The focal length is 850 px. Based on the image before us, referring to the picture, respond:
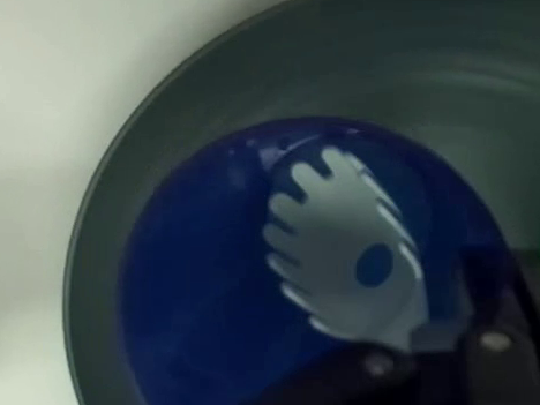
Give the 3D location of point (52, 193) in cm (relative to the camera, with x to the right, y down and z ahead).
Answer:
(-8.0, -0.3, 32.2)

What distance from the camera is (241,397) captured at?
0.179 metres

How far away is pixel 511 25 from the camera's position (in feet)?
0.851

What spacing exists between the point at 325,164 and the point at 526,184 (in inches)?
5.65

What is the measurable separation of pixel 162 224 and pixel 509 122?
0.149 meters

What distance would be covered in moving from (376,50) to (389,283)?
121mm

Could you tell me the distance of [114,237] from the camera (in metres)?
0.293

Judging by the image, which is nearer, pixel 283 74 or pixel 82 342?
pixel 283 74

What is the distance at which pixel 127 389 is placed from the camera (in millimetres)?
320

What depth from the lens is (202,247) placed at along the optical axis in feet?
0.593

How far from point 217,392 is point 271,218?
38mm

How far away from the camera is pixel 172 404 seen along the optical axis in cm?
17.8

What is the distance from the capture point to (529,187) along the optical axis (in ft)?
0.959

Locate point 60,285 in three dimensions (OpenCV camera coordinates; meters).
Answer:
(-0.080, 0.032, 0.335)

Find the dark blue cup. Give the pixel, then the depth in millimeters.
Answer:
[211, 286], 181 millimeters

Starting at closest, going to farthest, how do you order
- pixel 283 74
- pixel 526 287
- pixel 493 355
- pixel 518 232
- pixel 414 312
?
pixel 493 355, pixel 526 287, pixel 414 312, pixel 283 74, pixel 518 232

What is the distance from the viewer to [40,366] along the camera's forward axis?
0.350 metres

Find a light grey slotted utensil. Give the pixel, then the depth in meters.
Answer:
[338, 252], 0.174 meters

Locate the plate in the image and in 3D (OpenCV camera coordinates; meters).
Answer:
(501,39), at (0.074, -0.052, 0.266)

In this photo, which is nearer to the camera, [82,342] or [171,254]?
[171,254]
